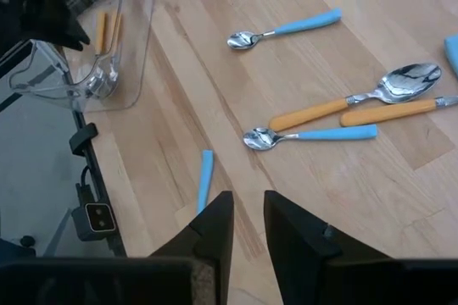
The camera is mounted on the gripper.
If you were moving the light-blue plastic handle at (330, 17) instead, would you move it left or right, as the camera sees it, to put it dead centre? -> left
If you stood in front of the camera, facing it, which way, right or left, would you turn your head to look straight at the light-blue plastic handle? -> left
